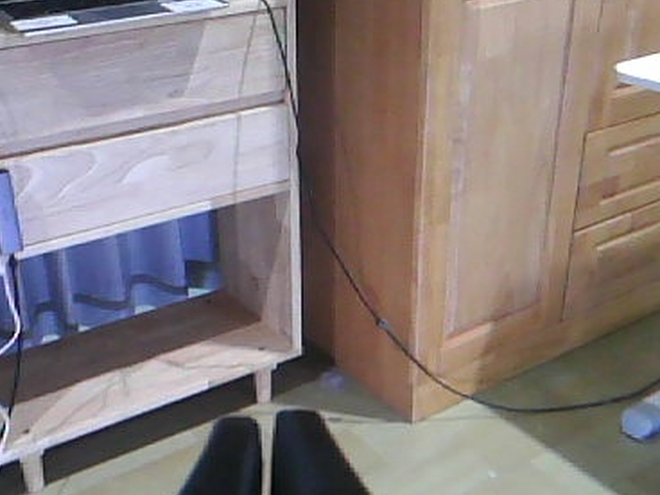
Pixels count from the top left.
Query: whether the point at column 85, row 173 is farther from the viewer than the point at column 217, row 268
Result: No
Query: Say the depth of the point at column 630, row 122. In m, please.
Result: 1.74
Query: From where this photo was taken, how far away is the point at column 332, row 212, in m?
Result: 1.68
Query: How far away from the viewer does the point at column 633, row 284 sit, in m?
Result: 1.96
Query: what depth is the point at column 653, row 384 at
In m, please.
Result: 1.80
